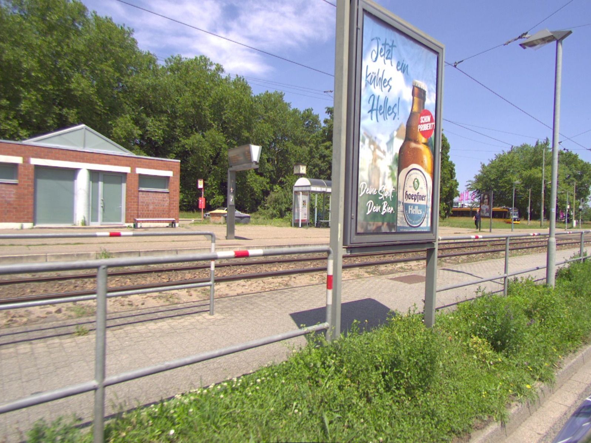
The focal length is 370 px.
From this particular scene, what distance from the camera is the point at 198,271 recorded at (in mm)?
8100

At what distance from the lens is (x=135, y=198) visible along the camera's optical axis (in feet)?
57.4

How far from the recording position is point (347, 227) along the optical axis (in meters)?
2.85

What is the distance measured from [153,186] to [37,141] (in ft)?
16.1

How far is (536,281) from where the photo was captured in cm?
611

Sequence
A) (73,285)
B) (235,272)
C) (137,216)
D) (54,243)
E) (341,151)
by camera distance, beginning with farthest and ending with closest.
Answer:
1. (137,216)
2. (54,243)
3. (235,272)
4. (73,285)
5. (341,151)

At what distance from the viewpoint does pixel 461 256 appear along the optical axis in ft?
41.7

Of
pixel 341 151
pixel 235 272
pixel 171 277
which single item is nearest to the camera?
pixel 341 151

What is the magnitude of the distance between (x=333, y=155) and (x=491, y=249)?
14.1 metres

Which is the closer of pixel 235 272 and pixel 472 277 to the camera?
pixel 472 277

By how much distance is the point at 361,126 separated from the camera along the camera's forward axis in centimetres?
282

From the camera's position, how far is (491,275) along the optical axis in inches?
287

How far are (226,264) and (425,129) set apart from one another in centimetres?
646

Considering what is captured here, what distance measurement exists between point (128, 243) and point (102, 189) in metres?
7.05

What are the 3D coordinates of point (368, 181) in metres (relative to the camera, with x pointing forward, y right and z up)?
(2.96, 0.59, 0.31)

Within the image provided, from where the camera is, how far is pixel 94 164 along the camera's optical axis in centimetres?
1632

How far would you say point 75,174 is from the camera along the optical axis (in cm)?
1606

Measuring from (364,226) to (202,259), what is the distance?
7.90 meters

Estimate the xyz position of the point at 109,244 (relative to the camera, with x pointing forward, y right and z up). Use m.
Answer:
(10.91, -5.47, -0.64)

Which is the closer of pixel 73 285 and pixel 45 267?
pixel 73 285

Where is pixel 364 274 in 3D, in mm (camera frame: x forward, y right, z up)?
(8455, 1610, -1176)

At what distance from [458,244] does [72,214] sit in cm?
1783

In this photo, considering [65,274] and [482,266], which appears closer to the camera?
[65,274]
